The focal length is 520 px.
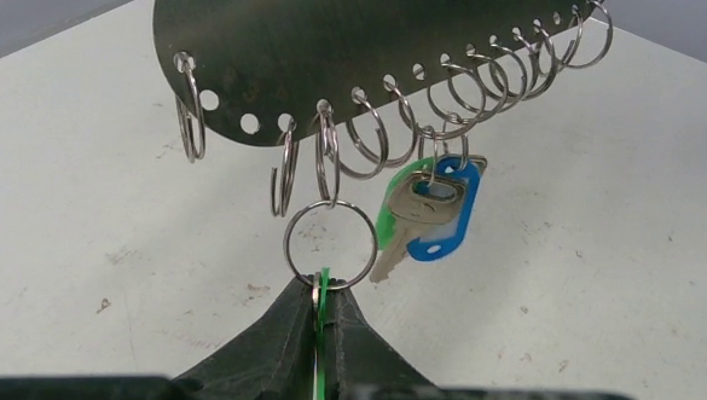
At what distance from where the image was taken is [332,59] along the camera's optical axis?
0.416ft

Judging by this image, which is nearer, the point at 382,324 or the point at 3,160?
the point at 382,324

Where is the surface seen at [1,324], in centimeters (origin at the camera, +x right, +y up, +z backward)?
(-21.5, -7.6, -30.8)

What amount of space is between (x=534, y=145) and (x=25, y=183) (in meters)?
0.430

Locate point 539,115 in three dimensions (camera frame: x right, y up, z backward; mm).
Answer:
(185, 84, -530)

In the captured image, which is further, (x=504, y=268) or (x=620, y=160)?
(x=620, y=160)

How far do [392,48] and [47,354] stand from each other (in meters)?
0.283

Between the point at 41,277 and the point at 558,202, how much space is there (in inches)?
15.66

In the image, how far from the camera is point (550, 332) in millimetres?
356

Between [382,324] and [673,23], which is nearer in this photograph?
[382,324]

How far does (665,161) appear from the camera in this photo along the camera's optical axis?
50.4 centimetres

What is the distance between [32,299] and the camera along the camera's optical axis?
0.321 metres

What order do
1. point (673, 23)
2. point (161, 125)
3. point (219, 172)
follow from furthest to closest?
1. point (673, 23)
2. point (161, 125)
3. point (219, 172)

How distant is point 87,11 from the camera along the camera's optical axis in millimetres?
573

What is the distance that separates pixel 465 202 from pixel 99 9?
21.70 inches

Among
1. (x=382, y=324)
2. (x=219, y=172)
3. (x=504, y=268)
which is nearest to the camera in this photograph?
(x=382, y=324)

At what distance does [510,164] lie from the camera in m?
0.472

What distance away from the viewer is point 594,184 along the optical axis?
469mm

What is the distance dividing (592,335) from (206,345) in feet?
0.853

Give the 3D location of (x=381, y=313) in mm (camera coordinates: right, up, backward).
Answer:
(18, -76, -349)

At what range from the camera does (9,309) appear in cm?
31.5

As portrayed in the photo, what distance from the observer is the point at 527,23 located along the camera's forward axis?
15.6 cm

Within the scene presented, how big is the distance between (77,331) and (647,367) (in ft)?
1.211
